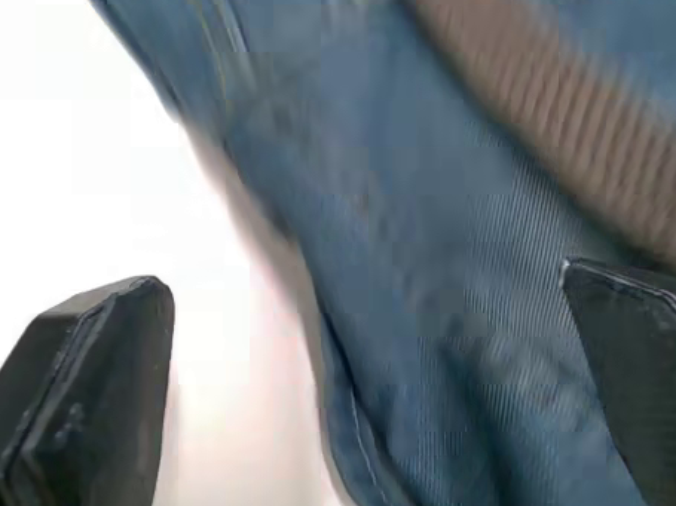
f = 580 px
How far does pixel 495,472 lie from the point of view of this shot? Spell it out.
Twelve centimetres

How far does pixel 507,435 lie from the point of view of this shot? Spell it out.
Twelve centimetres

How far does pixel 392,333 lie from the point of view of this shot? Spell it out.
Fourteen centimetres

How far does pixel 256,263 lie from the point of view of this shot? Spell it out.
Sixteen centimetres

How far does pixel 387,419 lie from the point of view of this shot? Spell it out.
Thirteen centimetres

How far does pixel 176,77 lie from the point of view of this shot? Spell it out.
Seventeen centimetres

